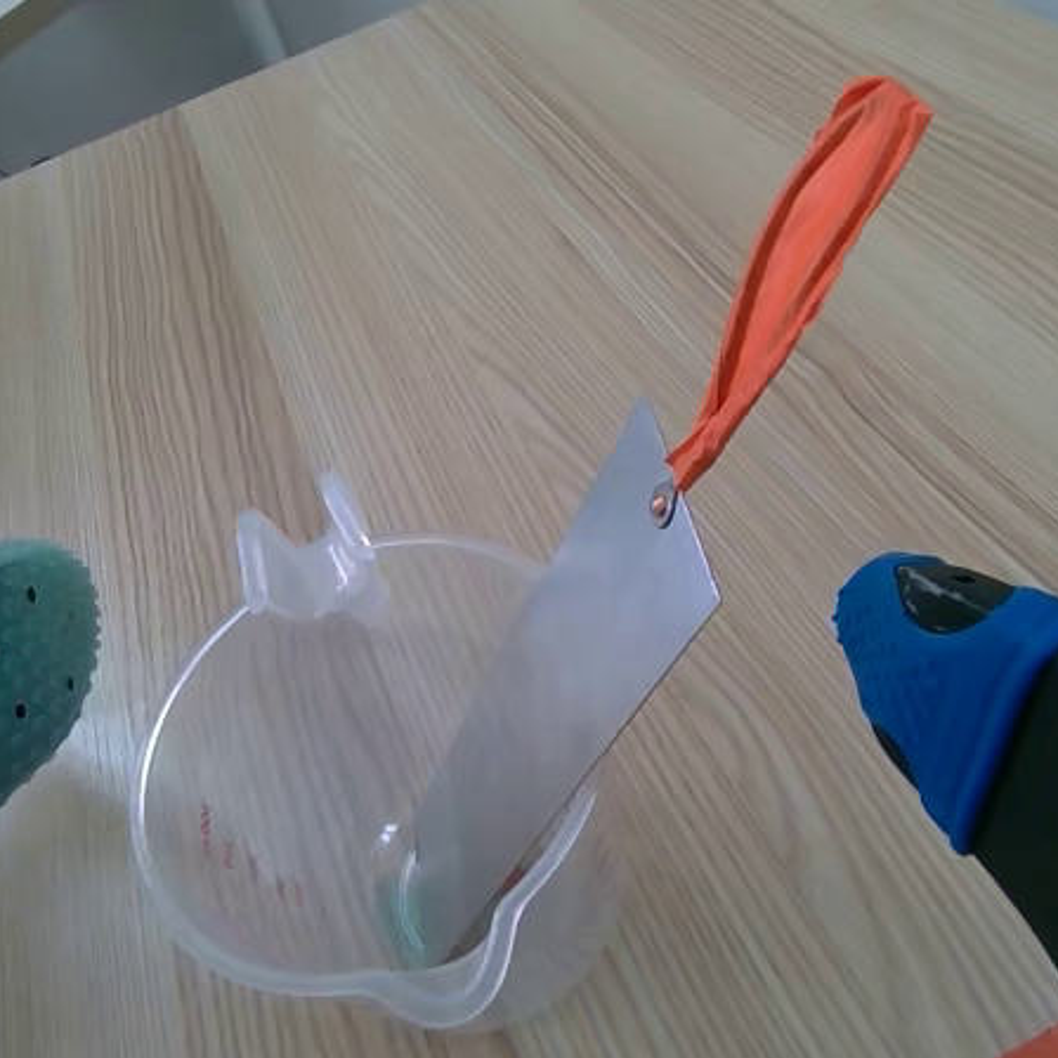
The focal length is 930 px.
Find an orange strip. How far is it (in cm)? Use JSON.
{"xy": [853, 164], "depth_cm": 10.7}
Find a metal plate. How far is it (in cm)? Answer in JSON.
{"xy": [627, 591], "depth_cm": 14.9}
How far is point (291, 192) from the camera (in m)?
0.500
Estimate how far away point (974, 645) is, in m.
0.089
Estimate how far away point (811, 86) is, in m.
0.456
